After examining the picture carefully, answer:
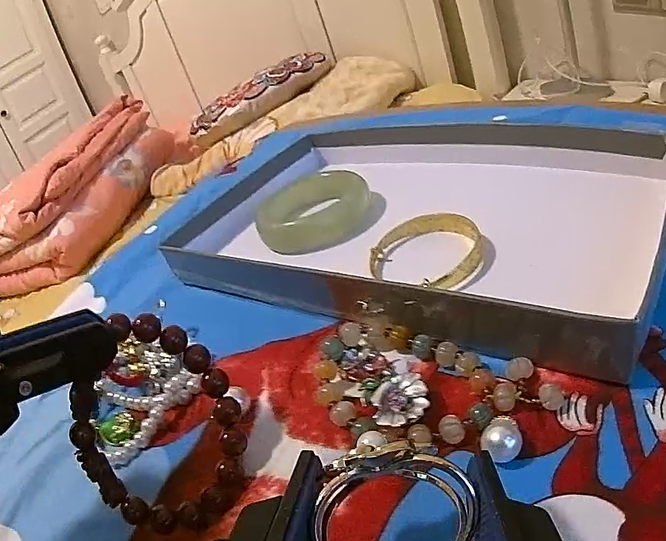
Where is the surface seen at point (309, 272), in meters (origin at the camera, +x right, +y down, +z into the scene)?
(-0.010, 0.001, 0.216)

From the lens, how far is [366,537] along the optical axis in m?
0.14

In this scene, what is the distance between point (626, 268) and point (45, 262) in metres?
1.18

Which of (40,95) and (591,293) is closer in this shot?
(591,293)

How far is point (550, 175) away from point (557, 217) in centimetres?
5.1

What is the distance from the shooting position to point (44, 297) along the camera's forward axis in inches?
38.98

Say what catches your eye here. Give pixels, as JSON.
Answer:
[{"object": "silver bangle", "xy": [395, 519]}, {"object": "dark red bead bracelet", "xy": [174, 427]}]

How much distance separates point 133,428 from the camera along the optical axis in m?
0.22

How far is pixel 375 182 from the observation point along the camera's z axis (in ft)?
1.13

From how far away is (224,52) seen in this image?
4.587ft

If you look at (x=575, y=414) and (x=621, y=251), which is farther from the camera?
(x=621, y=251)

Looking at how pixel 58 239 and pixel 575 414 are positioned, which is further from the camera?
pixel 58 239

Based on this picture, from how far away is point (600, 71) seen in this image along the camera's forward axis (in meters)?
0.87

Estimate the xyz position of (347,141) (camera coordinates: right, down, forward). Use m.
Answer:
(0.010, -0.108, 0.387)

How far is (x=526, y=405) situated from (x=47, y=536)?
0.768ft

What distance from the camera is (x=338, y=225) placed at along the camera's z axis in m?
0.29

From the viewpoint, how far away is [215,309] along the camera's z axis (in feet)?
0.93

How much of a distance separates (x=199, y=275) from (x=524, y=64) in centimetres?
98.4
